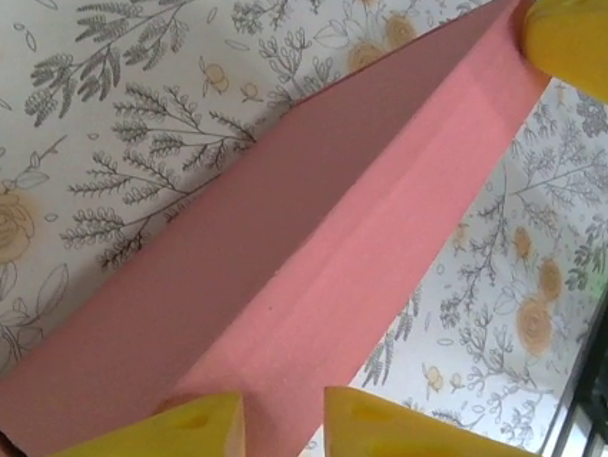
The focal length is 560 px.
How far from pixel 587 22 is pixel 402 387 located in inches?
8.21

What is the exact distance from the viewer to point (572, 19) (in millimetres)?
156

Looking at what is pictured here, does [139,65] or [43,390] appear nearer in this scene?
[43,390]

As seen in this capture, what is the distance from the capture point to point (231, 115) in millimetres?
263

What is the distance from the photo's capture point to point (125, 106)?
0.231m

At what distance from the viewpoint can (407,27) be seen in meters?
0.353

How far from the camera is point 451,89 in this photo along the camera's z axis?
0.494ft

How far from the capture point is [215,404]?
0.085 metres

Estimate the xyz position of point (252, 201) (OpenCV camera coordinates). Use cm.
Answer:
(-1.7, -0.9, 17.7)

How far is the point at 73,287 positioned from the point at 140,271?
33 millimetres

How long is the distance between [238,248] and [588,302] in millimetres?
377

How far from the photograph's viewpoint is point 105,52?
0.229 meters

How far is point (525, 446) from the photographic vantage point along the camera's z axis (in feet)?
1.228

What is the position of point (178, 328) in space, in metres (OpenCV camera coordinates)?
(-0.027, 0.022, 0.119)

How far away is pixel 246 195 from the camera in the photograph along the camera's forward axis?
187 millimetres

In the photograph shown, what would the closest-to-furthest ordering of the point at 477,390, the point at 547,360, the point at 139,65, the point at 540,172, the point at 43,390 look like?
the point at 43,390 < the point at 139,65 < the point at 477,390 < the point at 547,360 < the point at 540,172

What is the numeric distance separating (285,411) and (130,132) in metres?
0.160

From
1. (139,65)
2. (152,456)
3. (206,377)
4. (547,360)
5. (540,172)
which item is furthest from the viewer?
(540,172)

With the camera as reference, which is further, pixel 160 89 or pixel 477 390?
pixel 477 390

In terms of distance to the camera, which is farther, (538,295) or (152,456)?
(538,295)

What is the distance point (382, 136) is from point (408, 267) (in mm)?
34

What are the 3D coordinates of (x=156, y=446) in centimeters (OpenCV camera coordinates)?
(-1.9, 2.8, 7.2)

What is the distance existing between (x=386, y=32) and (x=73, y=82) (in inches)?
7.80
